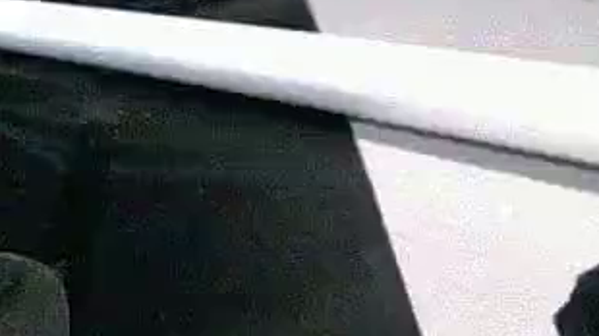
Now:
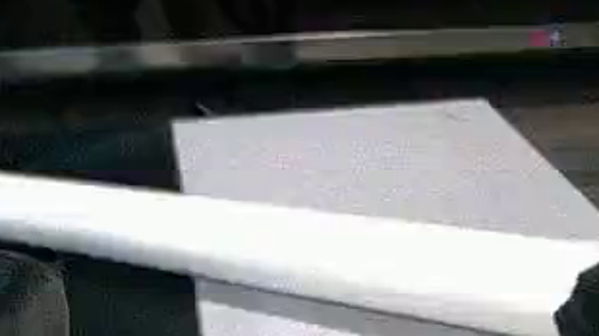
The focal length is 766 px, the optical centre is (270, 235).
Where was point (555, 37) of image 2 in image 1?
out of view
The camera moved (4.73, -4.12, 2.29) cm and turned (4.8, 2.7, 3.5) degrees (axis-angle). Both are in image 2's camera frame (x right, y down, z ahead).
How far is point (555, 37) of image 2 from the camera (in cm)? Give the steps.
Same point in image 1: out of view, so can't triangulate
Estimated depth ≈ 60.9 cm
